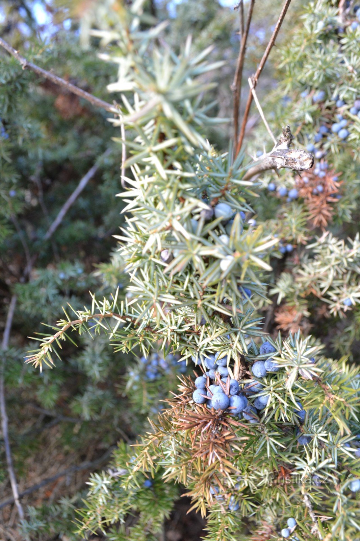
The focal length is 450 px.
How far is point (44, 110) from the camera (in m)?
0.578
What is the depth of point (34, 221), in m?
0.536
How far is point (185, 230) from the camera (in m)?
0.172
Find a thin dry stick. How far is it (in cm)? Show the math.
Location: (73, 197)
Edges: (44, 239), (108, 148)
Span in pixels = √((108 - 44)² + (239 - 148)²) = 111 px
True span ≈ 11.9 cm
Depth = focal length · true span / span in pixels = 450 · 11.9 / 111 = 48.2 cm
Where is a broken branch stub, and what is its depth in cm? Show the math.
Location: (282, 157)
Edges: (242, 177), (309, 152)
Span in pixels = √((309 - 242)² + (177 - 152)²) = 72 px
True span ≈ 3.7 cm
Depth = focal length · true span / span in pixels = 450 · 3.7 / 72 = 23.1 cm
